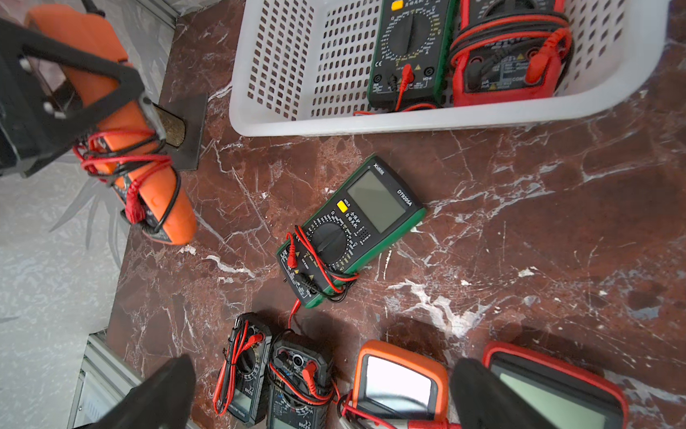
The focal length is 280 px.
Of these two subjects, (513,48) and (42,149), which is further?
(513,48)

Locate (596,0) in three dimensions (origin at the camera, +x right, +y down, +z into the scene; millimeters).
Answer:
(182, -145, 216)

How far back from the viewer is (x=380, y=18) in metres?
0.326

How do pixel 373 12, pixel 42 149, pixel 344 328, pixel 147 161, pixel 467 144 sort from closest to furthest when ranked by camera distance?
1. pixel 42 149
2. pixel 147 161
3. pixel 467 144
4. pixel 344 328
5. pixel 373 12

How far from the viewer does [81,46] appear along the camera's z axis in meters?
0.172

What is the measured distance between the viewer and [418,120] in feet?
0.714

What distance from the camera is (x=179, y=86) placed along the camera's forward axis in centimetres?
55.9

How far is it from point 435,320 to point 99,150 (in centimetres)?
32.1

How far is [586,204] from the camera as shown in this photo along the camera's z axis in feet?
0.842

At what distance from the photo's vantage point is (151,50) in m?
0.619

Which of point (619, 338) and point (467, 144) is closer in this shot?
point (619, 338)

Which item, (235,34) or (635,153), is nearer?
(635,153)

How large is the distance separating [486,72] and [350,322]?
27.1cm

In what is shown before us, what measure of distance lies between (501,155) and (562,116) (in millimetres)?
110

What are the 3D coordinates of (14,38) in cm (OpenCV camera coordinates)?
(-18.9, -9.4, 14.1)

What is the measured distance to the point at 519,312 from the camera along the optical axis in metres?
0.265

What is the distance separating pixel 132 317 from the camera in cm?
51.8

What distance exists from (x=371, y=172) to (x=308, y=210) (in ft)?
0.351

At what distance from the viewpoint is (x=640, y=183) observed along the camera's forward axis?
24.5 centimetres

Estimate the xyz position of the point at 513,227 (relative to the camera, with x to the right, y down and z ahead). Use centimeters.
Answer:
(15.9, 1.1, 27.6)

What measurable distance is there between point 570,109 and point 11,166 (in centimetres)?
33.4

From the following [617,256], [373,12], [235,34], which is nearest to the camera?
[617,256]

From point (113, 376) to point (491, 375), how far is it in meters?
0.707
